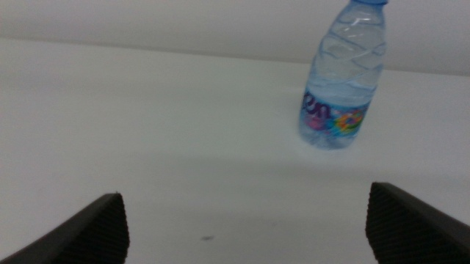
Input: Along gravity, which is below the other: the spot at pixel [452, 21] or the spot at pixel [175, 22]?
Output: spot at pixel [175, 22]
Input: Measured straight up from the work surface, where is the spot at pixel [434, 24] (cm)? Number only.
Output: 5.6
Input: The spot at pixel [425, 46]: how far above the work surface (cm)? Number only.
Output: 1.8
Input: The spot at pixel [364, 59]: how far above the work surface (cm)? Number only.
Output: 11.3
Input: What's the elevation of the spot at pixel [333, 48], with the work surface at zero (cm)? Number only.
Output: 11.7
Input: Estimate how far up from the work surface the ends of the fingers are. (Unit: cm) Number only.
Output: 14.0
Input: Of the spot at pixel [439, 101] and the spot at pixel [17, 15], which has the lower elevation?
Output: spot at pixel [439, 101]
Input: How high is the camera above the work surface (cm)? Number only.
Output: 24.0
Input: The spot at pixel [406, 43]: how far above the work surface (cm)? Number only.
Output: 2.2
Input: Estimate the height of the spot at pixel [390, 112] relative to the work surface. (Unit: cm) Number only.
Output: 0.0
